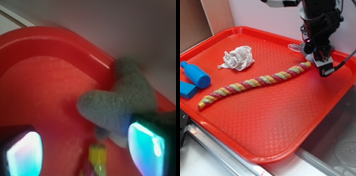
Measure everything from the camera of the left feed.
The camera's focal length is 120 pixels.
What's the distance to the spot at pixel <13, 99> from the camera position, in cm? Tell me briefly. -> 9.6 cm, roughly.
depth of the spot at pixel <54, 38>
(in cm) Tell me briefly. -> I'd estimate 9.9 cm.
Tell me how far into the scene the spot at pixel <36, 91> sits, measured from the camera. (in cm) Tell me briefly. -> 10.1 cm, roughly.
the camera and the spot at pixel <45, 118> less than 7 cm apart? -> No
